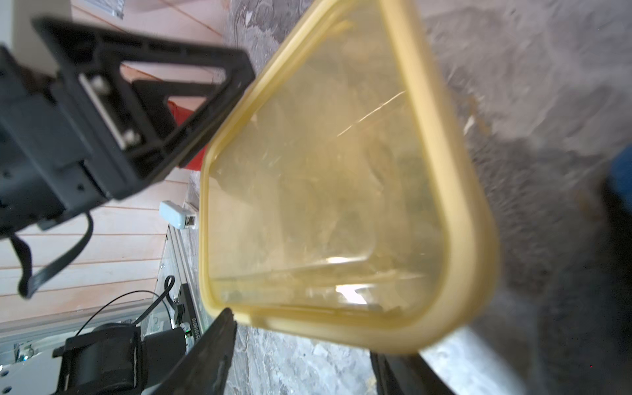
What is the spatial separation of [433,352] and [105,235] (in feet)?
2.082

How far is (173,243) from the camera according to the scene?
51.6 cm

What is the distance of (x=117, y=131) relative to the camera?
0.089 meters

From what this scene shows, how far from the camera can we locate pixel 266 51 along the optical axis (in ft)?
0.862

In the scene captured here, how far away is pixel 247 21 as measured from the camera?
12.14 inches

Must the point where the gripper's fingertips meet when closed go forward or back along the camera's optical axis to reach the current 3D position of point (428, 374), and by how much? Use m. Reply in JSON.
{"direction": "back", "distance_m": 0.037}

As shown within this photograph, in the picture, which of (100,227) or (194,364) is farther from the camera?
(100,227)

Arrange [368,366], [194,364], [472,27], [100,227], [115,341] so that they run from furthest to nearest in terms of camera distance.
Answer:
[100,227] → [115,341] → [368,366] → [472,27] → [194,364]

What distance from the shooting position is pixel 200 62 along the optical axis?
0.357 ft

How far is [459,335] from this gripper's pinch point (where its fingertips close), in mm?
72

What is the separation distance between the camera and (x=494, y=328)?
0.092m

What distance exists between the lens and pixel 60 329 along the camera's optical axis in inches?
18.80

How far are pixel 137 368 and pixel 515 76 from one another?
0.408 m

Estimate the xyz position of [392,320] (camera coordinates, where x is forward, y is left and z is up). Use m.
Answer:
(0.073, -0.030, -0.039)

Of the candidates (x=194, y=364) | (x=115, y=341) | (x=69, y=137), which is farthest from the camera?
(x=115, y=341)

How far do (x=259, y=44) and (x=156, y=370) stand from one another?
0.408 m

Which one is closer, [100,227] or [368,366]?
[368,366]

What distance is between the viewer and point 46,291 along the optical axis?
477 mm

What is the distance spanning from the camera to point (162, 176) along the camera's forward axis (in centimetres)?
10.8

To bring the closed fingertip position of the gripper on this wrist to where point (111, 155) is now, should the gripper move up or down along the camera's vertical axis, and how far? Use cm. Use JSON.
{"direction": "up", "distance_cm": 6.5}

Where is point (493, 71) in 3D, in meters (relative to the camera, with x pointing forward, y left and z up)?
(0.100, -0.087, 0.052)

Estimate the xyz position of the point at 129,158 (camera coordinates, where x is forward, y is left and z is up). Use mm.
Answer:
(92, 72, 14)

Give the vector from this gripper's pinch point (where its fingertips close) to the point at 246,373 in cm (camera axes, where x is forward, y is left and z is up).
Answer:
(14.2, 6.2, -12.9)

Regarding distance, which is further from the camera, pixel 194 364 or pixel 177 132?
pixel 177 132

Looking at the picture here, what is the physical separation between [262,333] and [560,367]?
0.207m

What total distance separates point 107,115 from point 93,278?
63.7 centimetres

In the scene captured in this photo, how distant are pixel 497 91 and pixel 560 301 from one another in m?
0.081
